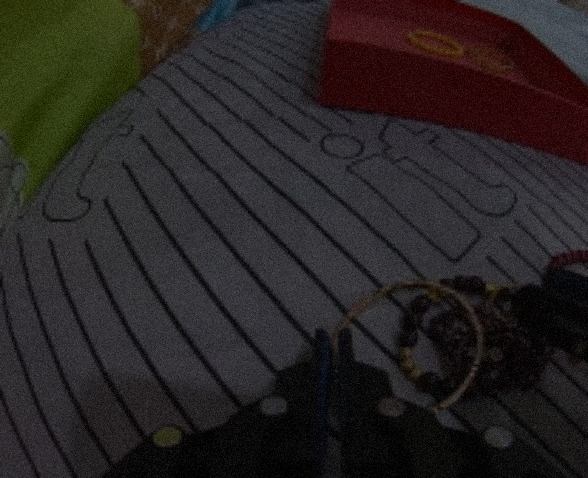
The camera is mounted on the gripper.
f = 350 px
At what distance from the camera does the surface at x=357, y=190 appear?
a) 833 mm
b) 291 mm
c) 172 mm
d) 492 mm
c)
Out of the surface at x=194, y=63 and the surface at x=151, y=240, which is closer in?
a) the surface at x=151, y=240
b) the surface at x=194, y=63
a)
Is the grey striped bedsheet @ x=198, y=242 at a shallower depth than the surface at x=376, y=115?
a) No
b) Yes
b)
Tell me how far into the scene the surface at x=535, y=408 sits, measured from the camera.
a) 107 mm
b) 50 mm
a)
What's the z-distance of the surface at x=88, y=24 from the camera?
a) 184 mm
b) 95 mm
a)
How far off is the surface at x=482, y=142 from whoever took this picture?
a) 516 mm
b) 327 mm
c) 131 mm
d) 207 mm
d)
